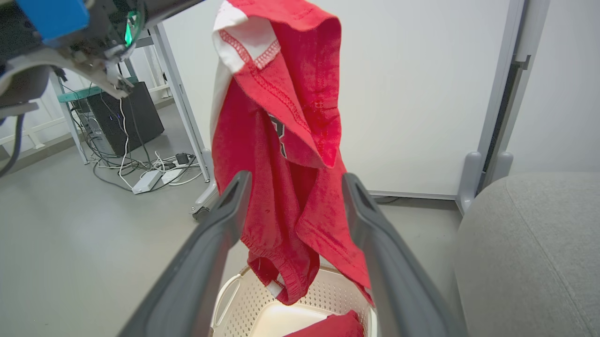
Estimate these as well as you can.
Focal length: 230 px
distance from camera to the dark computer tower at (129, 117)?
166.6 centimetres.
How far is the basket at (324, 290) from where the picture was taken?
52.3 centimetres.
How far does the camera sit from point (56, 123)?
202.0 centimetres.
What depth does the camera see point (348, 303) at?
50.1 centimetres.
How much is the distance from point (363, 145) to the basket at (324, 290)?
44.7 centimetres.
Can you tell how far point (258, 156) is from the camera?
16.9 centimetres.
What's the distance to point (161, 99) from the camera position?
279.3 centimetres.
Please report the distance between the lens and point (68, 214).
109.3 centimetres.
